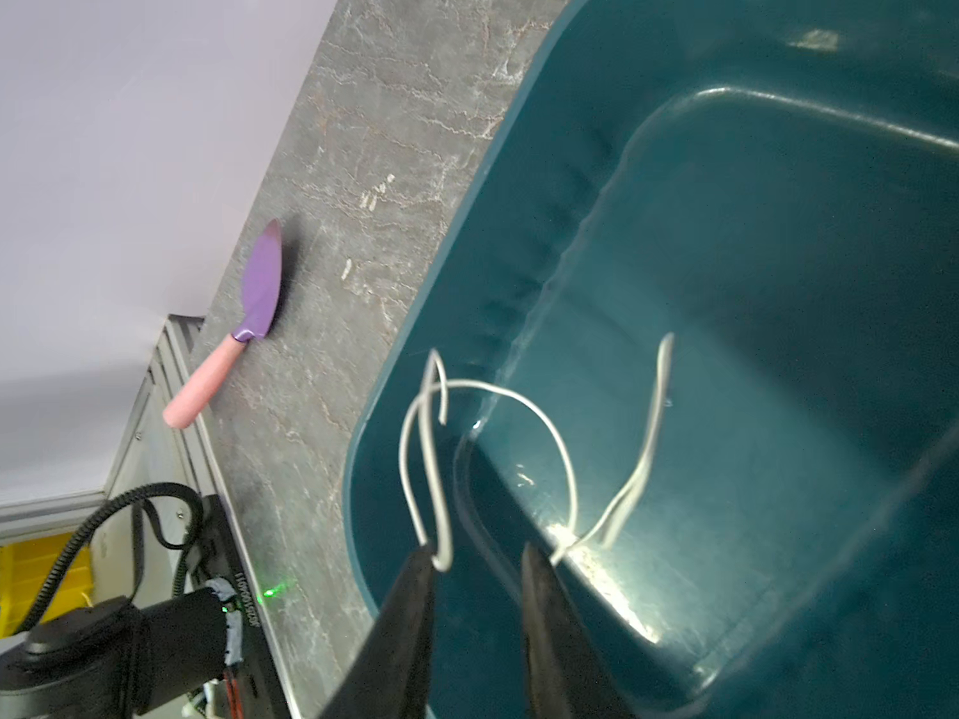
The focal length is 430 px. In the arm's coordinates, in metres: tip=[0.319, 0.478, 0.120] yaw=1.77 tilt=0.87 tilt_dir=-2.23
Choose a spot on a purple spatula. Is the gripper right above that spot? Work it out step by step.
Purple spatula: at (261, 272)
Spot straight below the gripper: (624, 491)
Error right in the image ≈ -0.297 m
Error up in the image ≈ 0.134 m
Image right, in the arm's axes = (cos(yaw), sin(yaw)) = (cos(1.77), sin(1.77)) = (-0.198, 0.980)
Image up, in the arm's axes = (-sin(yaw), cos(yaw)) = (-0.980, -0.198)
Move = error right · image right + error up · image up = -0.297 · (-0.198, 0.980) + 0.134 · (-0.980, -0.198) = (-0.073, -0.318) m
New position = tip + move = (0.319, 0.478) + (-0.073, -0.318) = (0.246, 0.160) m
Length of the move = √((-0.073)² + (-0.318)²) = 0.326 m
Lined up (within 0.02 m)? 0.326 ≥ 0.02, so no
